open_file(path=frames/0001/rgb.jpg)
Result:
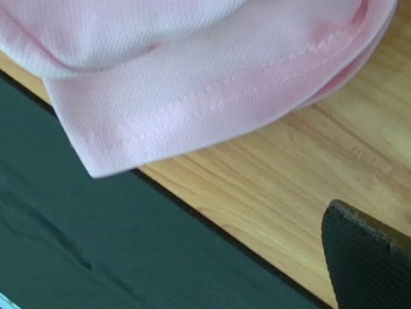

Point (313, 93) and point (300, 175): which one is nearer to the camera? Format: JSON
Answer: {"answer": "point (313, 93)"}
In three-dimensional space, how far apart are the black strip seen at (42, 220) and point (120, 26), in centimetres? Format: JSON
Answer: {"answer_cm": 14.3}
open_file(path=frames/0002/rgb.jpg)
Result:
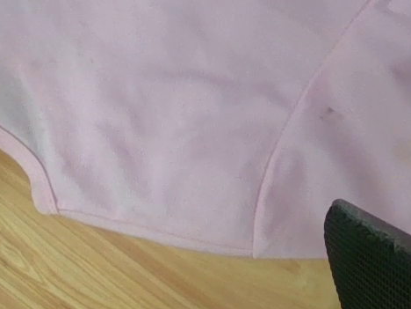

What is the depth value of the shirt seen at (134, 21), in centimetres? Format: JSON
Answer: {"answer_cm": 33.7}
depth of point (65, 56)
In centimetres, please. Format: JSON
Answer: {"answer_cm": 34.9}
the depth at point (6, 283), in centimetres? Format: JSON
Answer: {"answer_cm": 37.4}
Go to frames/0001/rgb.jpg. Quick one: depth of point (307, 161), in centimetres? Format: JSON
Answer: {"answer_cm": 21.2}
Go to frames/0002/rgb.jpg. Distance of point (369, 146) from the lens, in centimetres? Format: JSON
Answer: {"answer_cm": 31.2}
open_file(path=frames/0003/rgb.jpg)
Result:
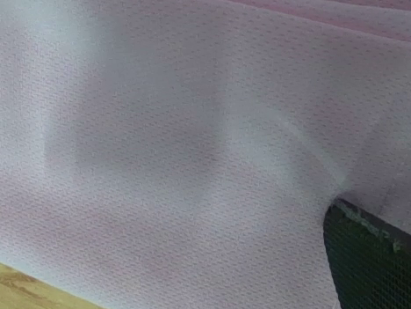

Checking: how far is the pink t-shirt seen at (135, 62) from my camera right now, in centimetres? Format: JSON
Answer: {"answer_cm": 14.2}
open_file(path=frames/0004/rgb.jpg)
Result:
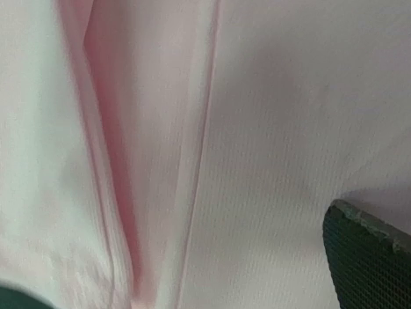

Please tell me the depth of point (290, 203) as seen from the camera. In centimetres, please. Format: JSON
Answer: {"answer_cm": 16.1}
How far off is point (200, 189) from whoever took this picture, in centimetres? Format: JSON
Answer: {"answer_cm": 17.2}
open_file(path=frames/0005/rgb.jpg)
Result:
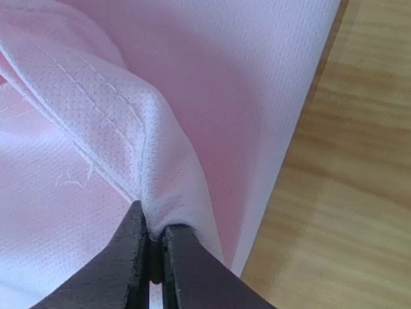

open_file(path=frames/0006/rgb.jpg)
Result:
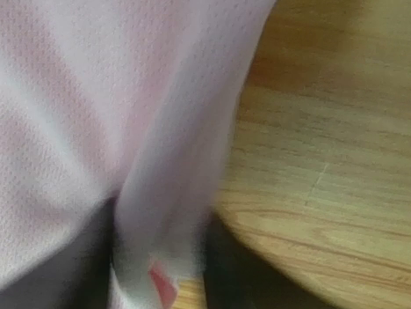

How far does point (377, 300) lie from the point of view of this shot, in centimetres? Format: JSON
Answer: {"answer_cm": 17.9}
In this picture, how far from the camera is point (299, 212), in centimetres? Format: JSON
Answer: {"answer_cm": 16.0}
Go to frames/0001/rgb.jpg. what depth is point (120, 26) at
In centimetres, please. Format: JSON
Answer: {"answer_cm": 15.7}
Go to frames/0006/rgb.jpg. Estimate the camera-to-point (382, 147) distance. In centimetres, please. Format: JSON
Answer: {"answer_cm": 14.0}
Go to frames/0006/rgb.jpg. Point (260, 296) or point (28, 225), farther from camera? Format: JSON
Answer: {"answer": "point (28, 225)"}
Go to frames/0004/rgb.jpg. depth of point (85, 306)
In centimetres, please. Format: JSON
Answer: {"answer_cm": 21.4}
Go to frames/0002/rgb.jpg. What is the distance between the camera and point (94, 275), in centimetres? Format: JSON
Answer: {"answer_cm": 35.7}
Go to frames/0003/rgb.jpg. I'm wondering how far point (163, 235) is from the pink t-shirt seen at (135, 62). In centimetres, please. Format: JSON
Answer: {"answer_cm": 5.7}
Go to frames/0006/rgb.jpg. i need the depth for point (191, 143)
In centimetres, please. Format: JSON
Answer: {"answer_cm": 12.1}
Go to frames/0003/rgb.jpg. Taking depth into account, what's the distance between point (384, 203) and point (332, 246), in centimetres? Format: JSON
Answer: {"answer_cm": 1.7}
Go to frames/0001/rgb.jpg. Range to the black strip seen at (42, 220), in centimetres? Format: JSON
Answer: {"answer_cm": 27.0}
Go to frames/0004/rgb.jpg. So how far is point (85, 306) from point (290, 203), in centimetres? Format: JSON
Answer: {"answer_cm": 9.8}
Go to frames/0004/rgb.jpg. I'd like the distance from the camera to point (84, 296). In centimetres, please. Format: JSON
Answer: {"answer_cm": 21.2}
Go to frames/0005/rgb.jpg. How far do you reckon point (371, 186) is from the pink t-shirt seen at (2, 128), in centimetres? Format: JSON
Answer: {"answer_cm": 11.9}
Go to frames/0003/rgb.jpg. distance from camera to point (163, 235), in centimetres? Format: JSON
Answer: {"answer_cm": 17.3}
